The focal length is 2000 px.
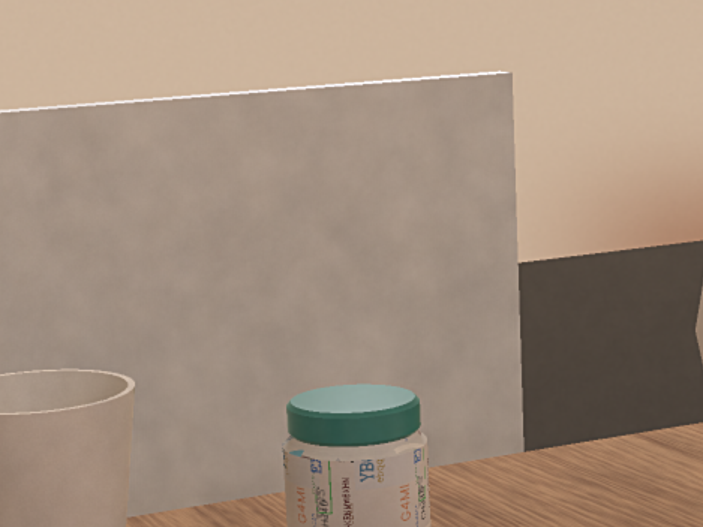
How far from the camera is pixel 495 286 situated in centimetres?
150.5

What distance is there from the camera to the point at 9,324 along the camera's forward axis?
135.4cm

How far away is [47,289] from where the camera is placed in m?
1.362

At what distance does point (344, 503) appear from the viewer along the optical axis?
0.855 meters

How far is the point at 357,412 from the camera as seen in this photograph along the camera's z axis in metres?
0.853

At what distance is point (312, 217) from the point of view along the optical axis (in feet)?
4.711

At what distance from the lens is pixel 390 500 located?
0.857 meters

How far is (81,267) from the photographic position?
137.0 centimetres

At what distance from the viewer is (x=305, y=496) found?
863mm
